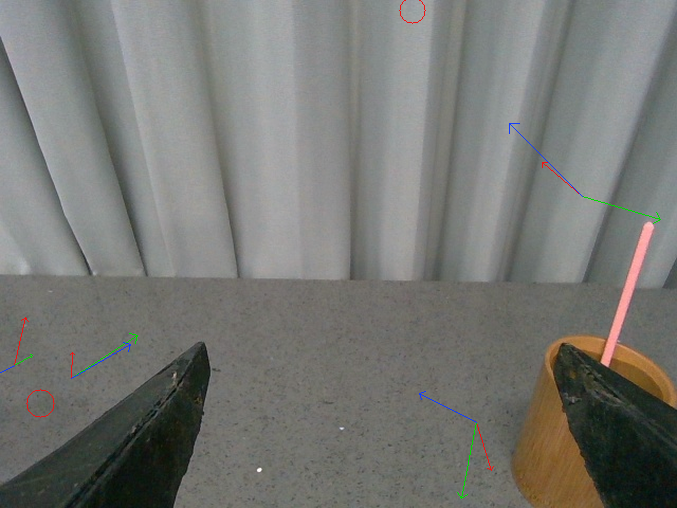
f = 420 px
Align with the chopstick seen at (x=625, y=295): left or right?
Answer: right
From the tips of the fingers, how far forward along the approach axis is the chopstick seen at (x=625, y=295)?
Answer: 0.187 m
